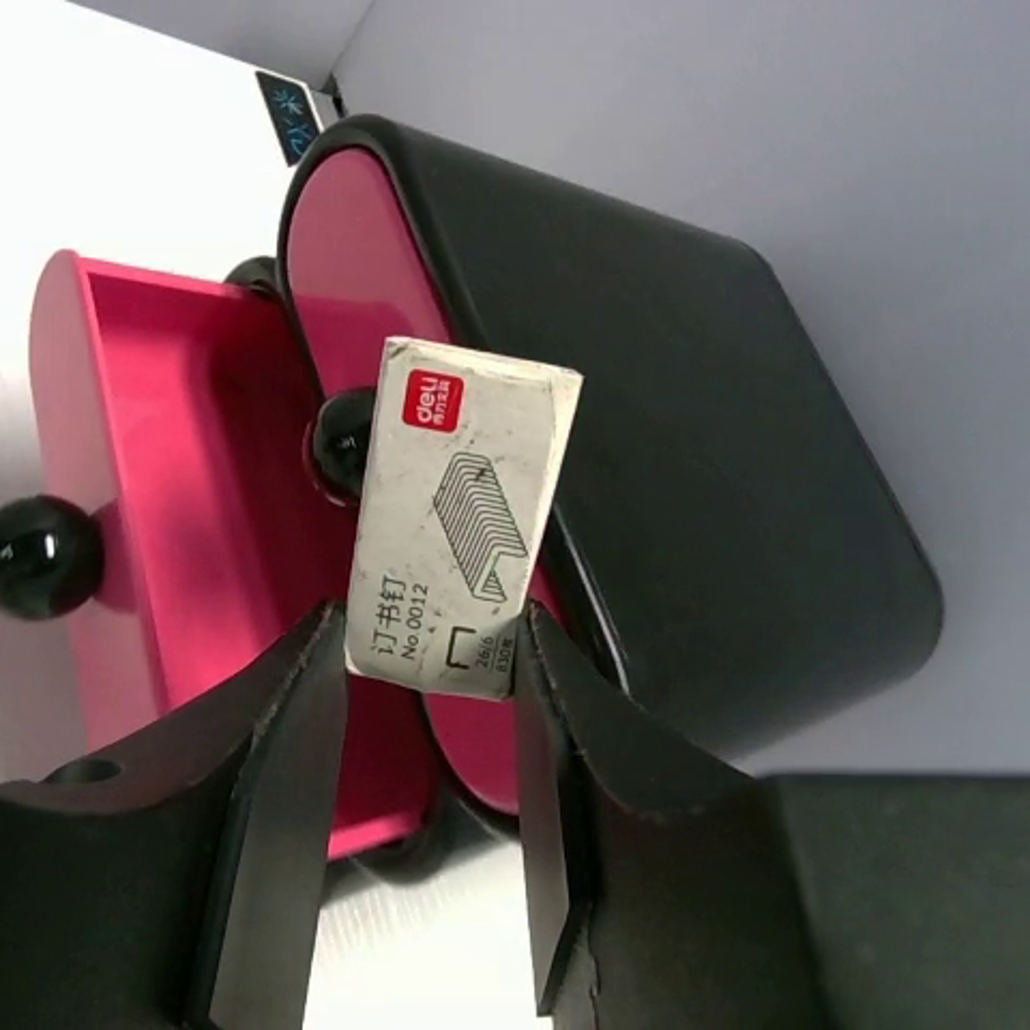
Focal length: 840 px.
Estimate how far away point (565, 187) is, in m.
0.258
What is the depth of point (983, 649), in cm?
29.4
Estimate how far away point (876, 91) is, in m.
0.308
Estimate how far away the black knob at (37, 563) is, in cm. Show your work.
Actual size ≈ 2.9 cm
Edge pixels: (21, 498), (52, 619)
Size in the image = √((52 − 21)² + (619 − 498)²) = 125 px
Depth = focal length × actual size / size in the image = 840 × 2.9 / 125 = 19.5 cm
